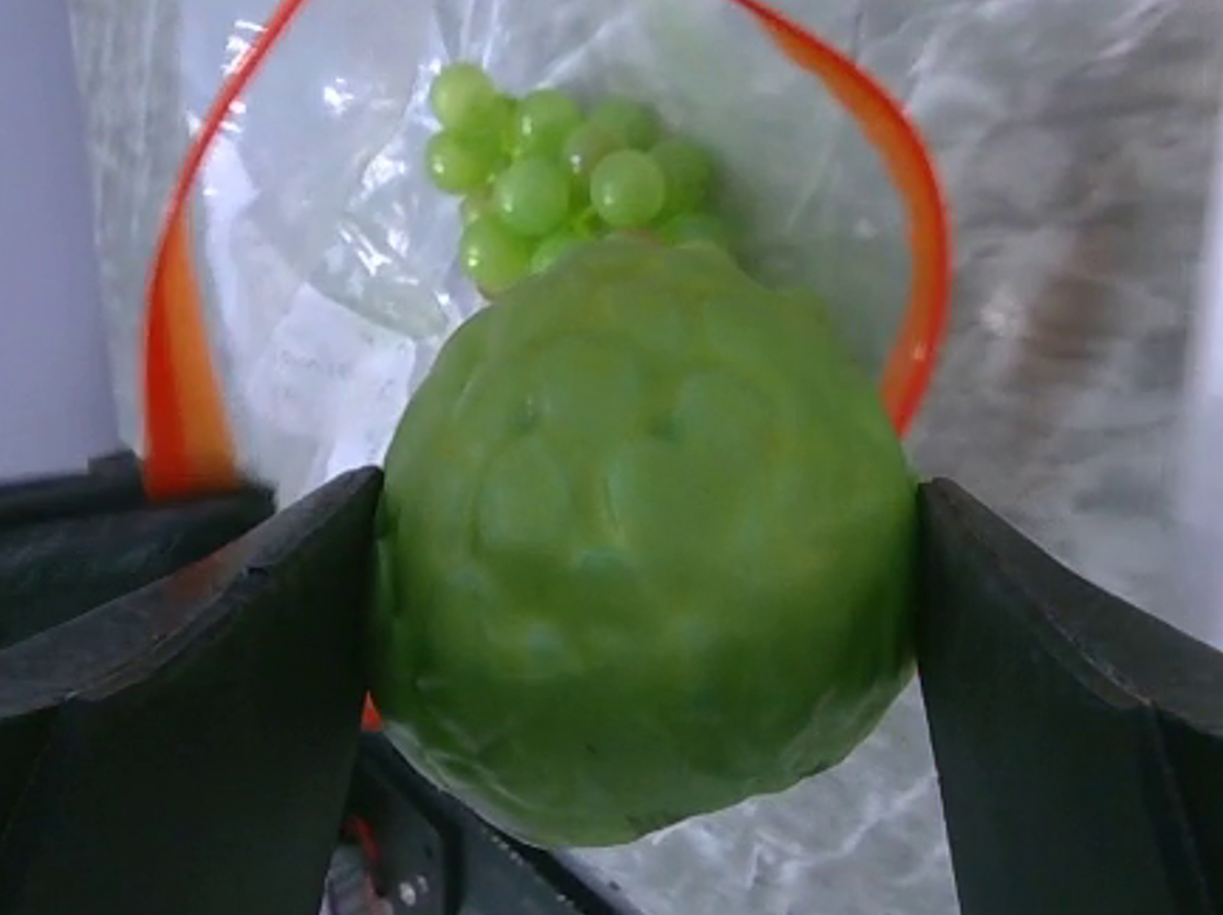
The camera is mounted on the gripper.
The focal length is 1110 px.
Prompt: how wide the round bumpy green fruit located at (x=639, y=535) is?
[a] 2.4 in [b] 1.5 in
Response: a

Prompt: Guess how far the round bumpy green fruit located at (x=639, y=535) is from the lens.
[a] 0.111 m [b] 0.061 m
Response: a

